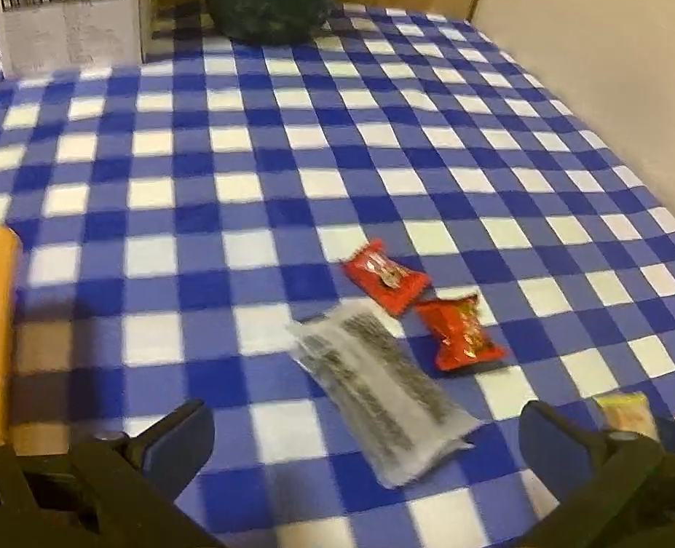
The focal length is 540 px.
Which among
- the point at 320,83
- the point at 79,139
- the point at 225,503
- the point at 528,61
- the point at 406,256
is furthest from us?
the point at 528,61

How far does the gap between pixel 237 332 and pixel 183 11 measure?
0.42m

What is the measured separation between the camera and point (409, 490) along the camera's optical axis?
8.37 inches

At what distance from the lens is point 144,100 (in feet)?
1.27

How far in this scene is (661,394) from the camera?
0.872ft

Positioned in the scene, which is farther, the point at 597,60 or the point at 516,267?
the point at 597,60

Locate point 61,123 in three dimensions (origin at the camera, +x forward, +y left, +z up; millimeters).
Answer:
(356, 206, 111)

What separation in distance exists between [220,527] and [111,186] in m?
0.22

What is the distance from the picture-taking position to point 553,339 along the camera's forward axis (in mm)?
284

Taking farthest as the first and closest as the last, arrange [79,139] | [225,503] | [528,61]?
[528,61] > [79,139] > [225,503]

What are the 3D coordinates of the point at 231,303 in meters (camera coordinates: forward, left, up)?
(0.269, 0.053, -0.015)

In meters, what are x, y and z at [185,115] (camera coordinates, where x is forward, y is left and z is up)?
(0.381, 0.114, 0.117)

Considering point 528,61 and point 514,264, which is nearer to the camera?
point 514,264

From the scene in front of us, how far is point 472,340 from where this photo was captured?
254 millimetres

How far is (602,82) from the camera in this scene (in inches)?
18.10

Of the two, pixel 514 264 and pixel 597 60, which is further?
pixel 597 60

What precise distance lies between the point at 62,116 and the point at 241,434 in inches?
11.28

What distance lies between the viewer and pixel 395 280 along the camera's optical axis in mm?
280

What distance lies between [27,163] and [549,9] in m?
0.52

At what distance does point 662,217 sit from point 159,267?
37.8 centimetres

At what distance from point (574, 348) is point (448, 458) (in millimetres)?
108

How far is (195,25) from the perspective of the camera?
0.49 m

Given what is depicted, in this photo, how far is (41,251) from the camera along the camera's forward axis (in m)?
0.27
